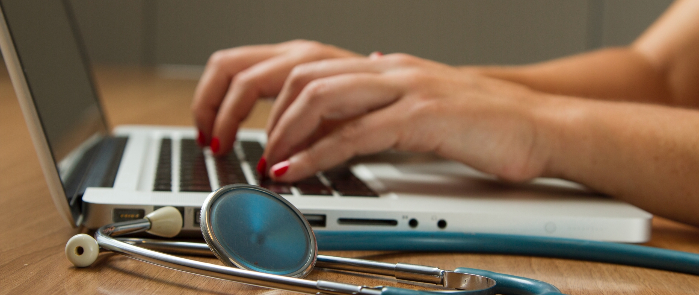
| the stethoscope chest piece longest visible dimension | 4 centimeters. |
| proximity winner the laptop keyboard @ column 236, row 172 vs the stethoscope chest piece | The stethoscope chest piece. |
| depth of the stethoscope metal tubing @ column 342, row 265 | 27 centimeters. |
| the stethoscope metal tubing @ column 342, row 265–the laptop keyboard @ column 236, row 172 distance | 14 centimeters. |
